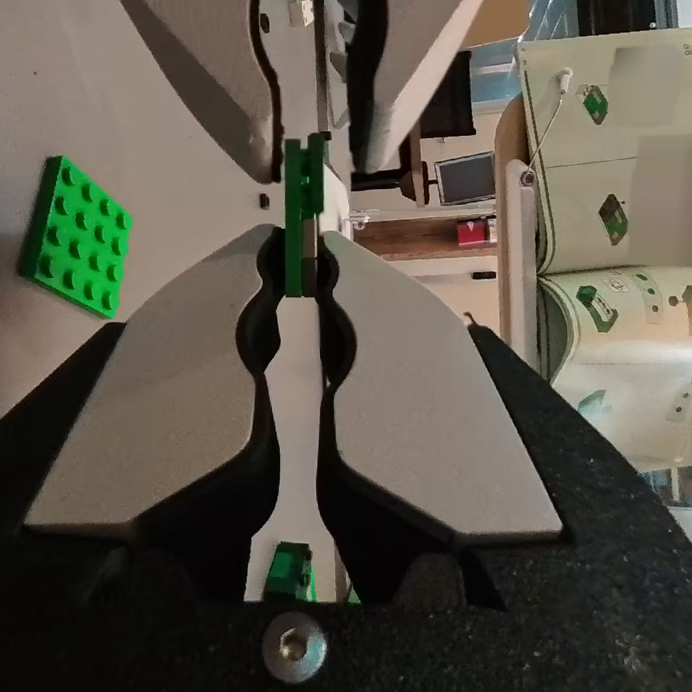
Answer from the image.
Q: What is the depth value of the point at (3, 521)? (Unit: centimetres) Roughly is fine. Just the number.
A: 6
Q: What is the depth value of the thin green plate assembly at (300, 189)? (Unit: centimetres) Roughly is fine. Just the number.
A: 10
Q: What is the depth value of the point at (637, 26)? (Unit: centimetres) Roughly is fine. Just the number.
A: 370
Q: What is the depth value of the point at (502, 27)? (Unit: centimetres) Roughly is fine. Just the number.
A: 170
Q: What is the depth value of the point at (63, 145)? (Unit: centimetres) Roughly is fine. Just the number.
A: 12
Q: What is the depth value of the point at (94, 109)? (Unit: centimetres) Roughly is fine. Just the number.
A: 14
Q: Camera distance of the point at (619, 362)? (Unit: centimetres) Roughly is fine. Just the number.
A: 45
